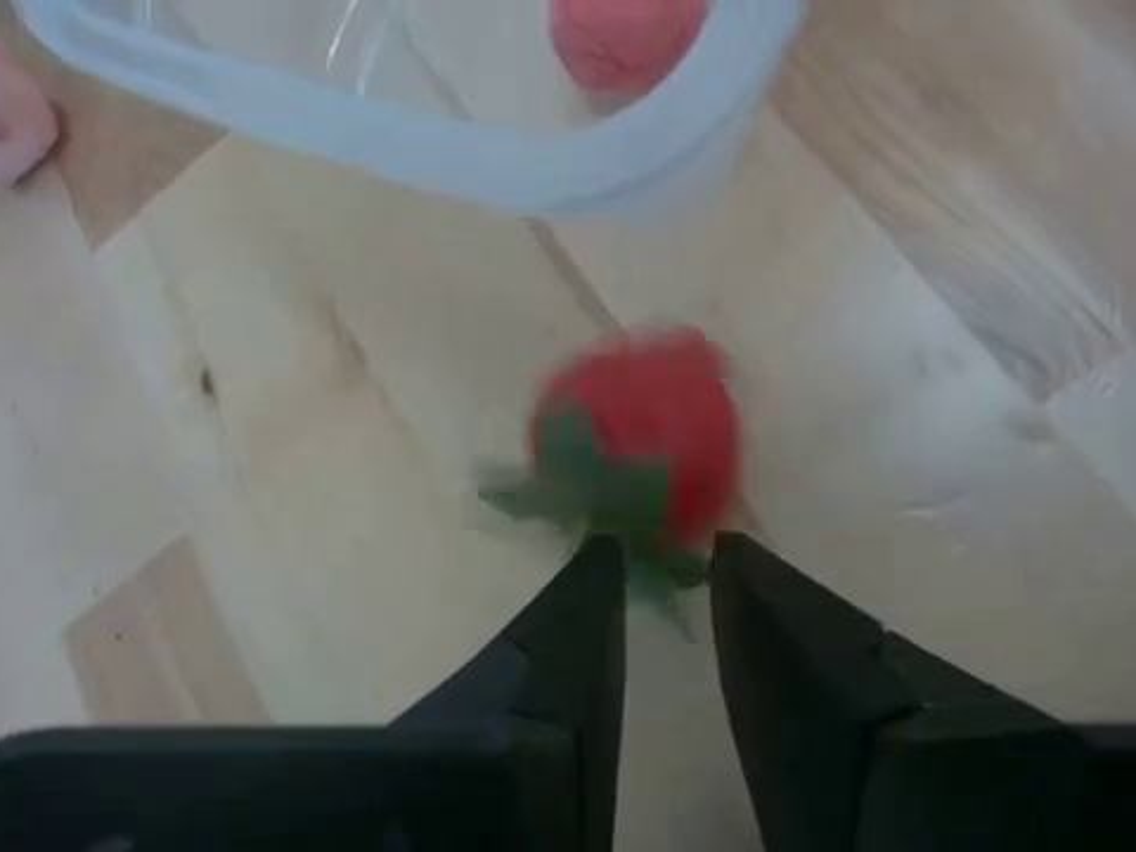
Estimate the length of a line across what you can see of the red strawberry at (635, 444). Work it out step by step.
True size ≈ 3.8 cm
Endpoints: (545, 386), (731, 507)
Size in the image = √((731 - 545)² + (507 - 386)²) = 222 px
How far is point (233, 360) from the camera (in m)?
0.160
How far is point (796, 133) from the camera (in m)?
0.131
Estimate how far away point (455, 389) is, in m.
0.143
